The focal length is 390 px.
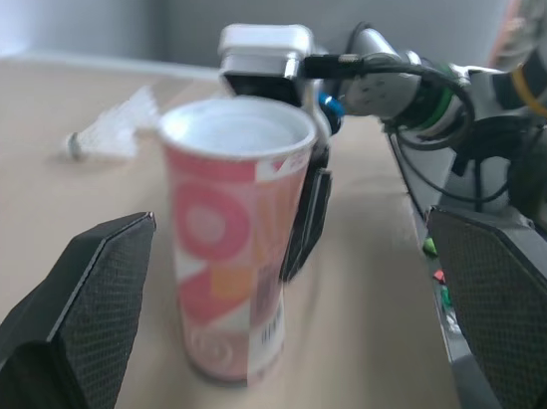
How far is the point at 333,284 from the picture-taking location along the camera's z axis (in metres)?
0.307

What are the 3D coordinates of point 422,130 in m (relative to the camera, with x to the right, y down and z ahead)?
(0.134, -0.066, 0.356)

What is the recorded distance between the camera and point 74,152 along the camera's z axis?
41.3cm

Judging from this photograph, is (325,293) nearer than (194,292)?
No

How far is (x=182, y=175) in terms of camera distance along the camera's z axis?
0.161m

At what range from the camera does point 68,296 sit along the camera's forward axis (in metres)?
0.060

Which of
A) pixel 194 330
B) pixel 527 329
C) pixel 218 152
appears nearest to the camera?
pixel 527 329

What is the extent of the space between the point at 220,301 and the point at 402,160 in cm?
30.9

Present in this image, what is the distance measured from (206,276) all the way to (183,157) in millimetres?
59

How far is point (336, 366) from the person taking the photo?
0.239 meters

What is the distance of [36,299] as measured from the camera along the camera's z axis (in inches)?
2.35

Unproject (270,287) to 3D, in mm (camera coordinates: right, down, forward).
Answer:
(-2, 41, 195)

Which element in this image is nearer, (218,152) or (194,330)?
(218,152)

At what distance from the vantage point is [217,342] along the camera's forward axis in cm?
20.2

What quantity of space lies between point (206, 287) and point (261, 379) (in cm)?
8.0

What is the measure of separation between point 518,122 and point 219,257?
30.9cm

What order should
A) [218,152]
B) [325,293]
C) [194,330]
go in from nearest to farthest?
[218,152] < [194,330] < [325,293]

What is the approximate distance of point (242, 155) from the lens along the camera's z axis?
0.495ft

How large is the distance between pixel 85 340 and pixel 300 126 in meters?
0.142

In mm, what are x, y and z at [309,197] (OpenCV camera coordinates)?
(20, -4, 224)

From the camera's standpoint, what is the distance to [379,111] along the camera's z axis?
0.343 m

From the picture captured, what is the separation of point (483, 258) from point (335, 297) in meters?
0.226

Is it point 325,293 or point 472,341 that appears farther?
point 325,293
